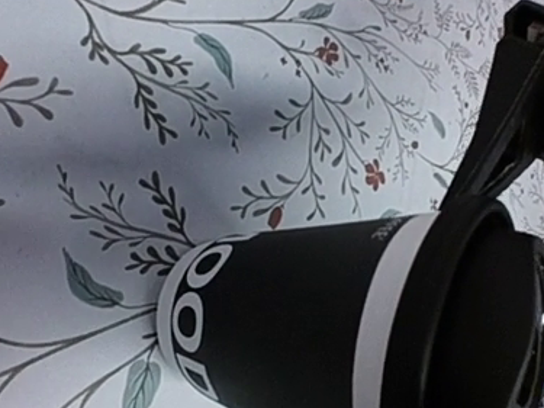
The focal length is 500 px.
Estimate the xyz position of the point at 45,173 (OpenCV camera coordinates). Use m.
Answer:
(-0.075, -0.010, 0.153)

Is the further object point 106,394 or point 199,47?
point 199,47

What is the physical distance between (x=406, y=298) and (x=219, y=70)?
134 millimetres

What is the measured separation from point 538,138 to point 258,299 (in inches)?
5.66

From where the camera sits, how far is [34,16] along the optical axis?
14.7cm

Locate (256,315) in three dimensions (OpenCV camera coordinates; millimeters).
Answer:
(-5, 30, 133)

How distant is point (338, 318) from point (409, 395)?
0.084 feet

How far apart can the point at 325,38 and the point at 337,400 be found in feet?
0.618

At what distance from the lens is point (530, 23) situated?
0.585 feet

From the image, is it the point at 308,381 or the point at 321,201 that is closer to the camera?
the point at 308,381

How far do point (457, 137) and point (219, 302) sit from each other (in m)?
0.257

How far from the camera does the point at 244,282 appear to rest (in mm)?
144

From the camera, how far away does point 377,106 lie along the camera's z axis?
10.76 inches

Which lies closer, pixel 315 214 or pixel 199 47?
pixel 199 47

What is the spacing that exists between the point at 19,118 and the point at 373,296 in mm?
122

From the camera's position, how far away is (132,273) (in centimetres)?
17.5

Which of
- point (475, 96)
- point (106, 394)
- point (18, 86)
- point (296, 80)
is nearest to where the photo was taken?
point (18, 86)

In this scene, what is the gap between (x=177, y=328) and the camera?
163mm

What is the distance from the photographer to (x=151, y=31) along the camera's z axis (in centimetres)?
17.8

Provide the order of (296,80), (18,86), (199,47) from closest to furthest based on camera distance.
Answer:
1. (18,86)
2. (199,47)
3. (296,80)

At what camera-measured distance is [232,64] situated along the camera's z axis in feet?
0.670

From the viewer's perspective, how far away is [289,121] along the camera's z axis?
0.227 metres

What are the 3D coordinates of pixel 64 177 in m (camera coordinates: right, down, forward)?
(-0.070, -0.008, 0.158)
